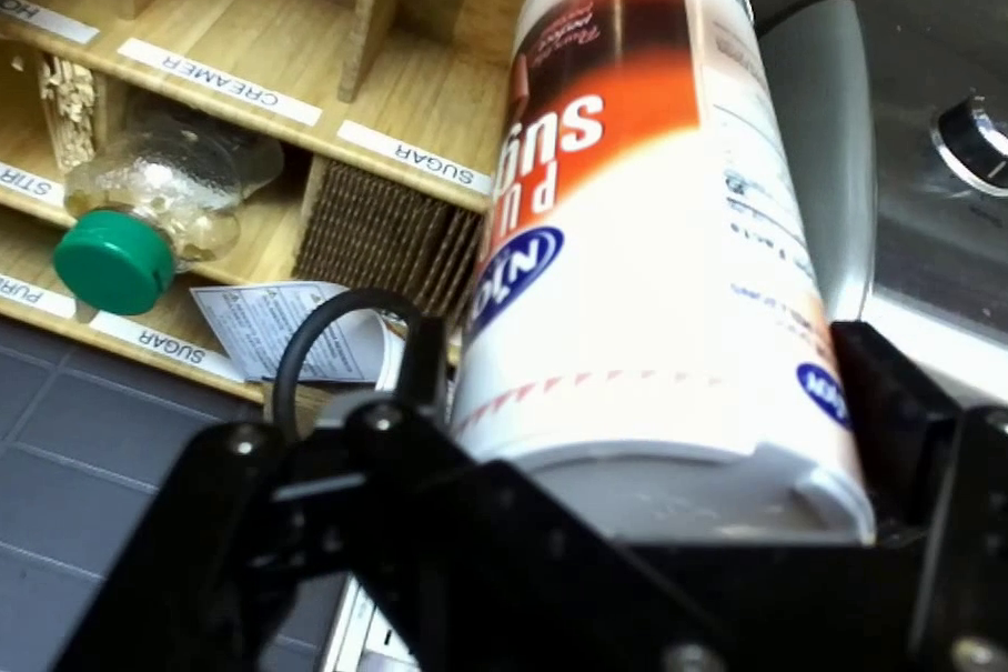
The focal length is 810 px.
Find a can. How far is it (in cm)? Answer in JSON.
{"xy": [651, 390], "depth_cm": 12.7}
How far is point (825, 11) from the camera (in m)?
0.329
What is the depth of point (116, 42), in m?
0.334
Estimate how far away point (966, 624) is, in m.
0.074
